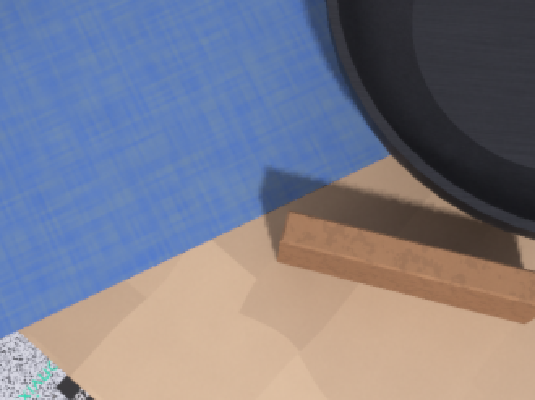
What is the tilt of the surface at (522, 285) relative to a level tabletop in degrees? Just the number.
0
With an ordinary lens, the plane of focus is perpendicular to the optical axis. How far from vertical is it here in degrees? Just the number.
76
